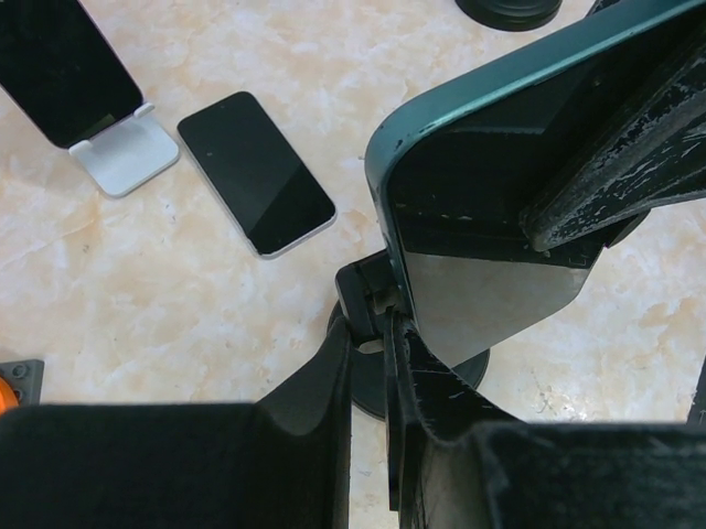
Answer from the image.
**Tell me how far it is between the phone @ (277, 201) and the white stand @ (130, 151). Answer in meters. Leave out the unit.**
0.13

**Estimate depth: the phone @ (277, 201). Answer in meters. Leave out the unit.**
0.37

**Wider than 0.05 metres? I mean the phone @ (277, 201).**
Yep

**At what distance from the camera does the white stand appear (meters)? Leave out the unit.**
0.38

